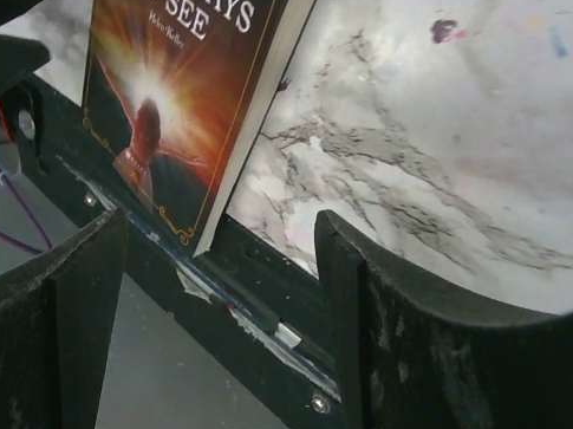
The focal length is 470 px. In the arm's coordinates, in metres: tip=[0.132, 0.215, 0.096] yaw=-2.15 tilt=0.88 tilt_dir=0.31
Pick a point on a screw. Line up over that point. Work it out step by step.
Screw: pixel (319, 404)
Going straight down, the gripper lands at: (357, 151)
Gap right in the picture ~ -0.012 m
Gap up in the picture ~ -0.163 m
Picture right, in the arm's axes = (cos(yaw), sin(yaw)) = (cos(-2.15), sin(-2.15)) = (-0.547, -0.837)
Picture up, in the arm's axes = (-sin(yaw), cos(yaw)) = (0.837, -0.547)
Move = gap right * picture right + gap up * picture up = -0.012 * (-0.547, -0.837) + (-0.163) * (0.837, -0.547) = (-0.130, 0.099) m
Goal = tip + move = (0.132, 0.215) + (-0.130, 0.099) = (0.002, 0.314) m
Length of the move = sqrt((-0.130)**2 + 0.099**2) = 0.163 m
Lined up before the move (within 0.02 m)? 0.163 >= 0.02, so no
